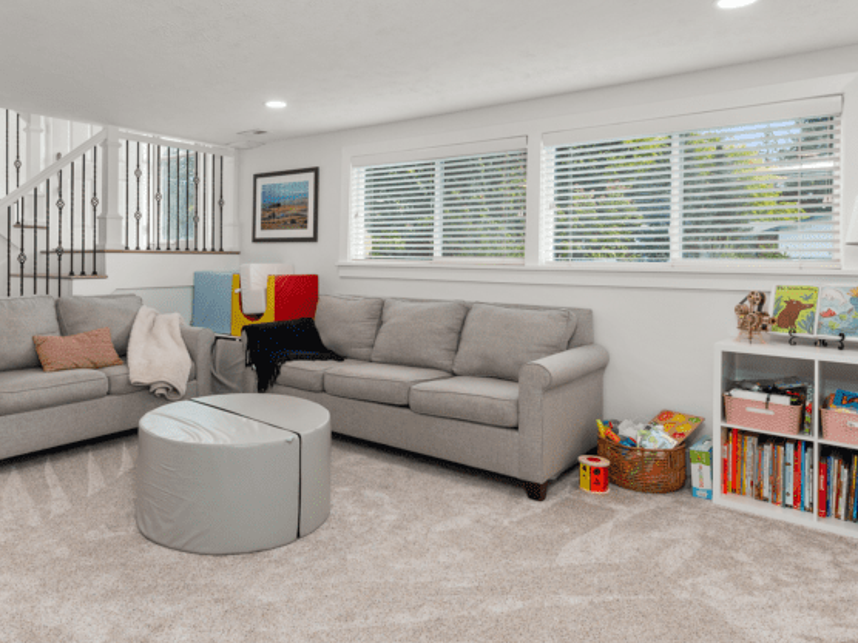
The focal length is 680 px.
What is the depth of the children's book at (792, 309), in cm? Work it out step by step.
Endpoints: (797, 284), (797, 333)
True size ≈ 23.0 cm
Size in pixels = 333 − 284 = 49 px
Depth = focal length × true size ÷ size in pixels = 680 × 23.0 ÷ 49 = 319.2 cm
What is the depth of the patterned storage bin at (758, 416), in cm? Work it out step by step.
Endpoints: (724, 409), (801, 421)
True size ≈ 35.7 cm
Size in pixels = √((801 − 724)² + (421 − 409)²) = 78 px
Depth = focal length × true size ÷ size in pixels = 680 × 35.7 ÷ 78 = 311.2 cm
